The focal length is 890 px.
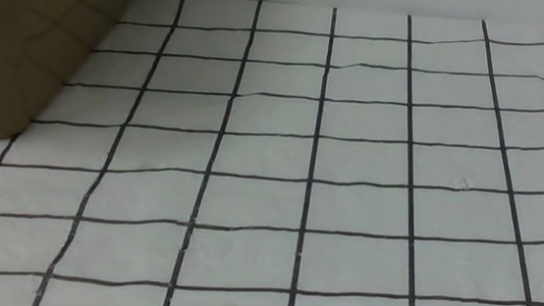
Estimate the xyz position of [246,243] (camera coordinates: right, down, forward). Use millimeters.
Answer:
(-11, 39, 383)

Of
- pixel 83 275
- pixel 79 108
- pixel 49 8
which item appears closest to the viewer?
pixel 83 275

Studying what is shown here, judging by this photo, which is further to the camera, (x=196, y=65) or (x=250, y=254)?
(x=196, y=65)

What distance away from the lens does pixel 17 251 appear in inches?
15.03

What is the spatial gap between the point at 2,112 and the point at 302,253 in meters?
0.16

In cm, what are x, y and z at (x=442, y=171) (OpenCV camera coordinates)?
(8.2, 0.8, 42.8)

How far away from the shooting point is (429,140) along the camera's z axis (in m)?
0.45

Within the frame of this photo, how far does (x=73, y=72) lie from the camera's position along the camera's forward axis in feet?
1.66

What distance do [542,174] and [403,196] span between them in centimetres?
7.3

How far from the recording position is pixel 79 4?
483mm

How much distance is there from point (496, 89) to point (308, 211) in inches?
6.24

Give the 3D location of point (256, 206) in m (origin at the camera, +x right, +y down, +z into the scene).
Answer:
(-0.007, 0.024, 0.405)

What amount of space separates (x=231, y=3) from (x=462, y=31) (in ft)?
0.49

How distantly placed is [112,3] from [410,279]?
273 mm

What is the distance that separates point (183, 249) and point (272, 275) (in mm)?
41

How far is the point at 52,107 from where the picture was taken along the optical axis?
0.48 meters

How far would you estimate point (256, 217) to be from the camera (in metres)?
0.40

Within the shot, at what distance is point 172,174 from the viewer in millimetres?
428

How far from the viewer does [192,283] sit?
362 millimetres

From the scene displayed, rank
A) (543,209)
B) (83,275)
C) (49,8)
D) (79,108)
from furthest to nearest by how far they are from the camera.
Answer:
(79,108) → (49,8) → (543,209) → (83,275)

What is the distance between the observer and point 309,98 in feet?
1.60

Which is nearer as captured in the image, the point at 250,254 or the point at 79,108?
the point at 250,254

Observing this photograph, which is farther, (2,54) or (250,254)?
(2,54)
